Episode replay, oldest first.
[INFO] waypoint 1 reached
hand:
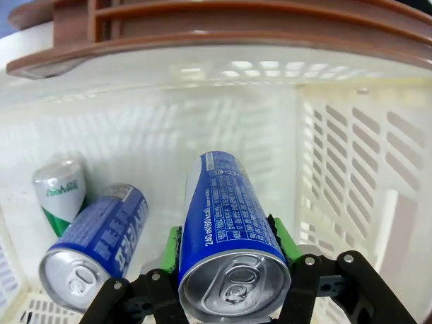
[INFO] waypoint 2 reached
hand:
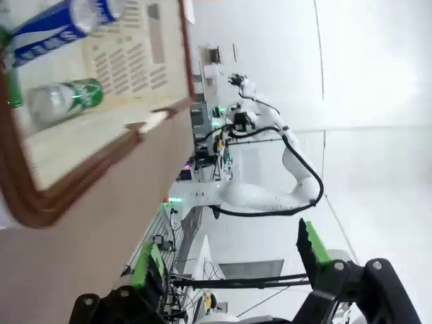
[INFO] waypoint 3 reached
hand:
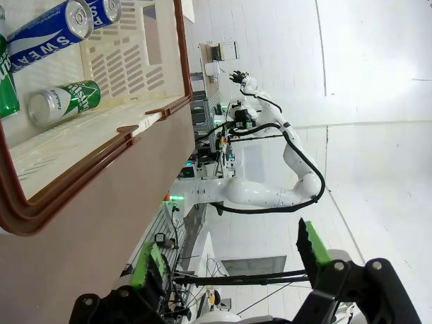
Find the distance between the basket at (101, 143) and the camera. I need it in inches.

7.1in

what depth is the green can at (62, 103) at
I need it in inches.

11.8in

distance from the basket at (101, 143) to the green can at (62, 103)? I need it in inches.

7.2in

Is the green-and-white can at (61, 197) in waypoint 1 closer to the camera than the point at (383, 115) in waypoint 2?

Yes

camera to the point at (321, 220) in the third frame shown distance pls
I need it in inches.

154.7in

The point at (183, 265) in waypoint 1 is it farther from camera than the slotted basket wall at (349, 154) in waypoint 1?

No

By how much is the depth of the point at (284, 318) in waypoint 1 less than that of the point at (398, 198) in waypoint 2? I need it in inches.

149.7in

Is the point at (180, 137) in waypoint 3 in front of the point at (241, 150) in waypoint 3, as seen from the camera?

Yes

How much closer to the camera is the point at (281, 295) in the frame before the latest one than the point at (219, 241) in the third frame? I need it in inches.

57.3in

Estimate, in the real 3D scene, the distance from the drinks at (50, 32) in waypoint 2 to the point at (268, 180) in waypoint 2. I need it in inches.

178.0in

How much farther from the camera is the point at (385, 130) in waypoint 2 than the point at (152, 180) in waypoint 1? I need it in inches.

151.0in

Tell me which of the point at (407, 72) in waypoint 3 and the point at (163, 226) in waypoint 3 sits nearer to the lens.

The point at (163, 226) in waypoint 3

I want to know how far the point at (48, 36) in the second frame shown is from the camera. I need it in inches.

8.1in

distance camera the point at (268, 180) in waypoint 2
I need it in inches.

179.3in

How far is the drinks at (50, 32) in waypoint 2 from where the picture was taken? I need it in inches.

7.9in

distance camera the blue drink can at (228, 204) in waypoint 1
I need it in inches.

5.0in

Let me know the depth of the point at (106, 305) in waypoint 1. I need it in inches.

3.2in

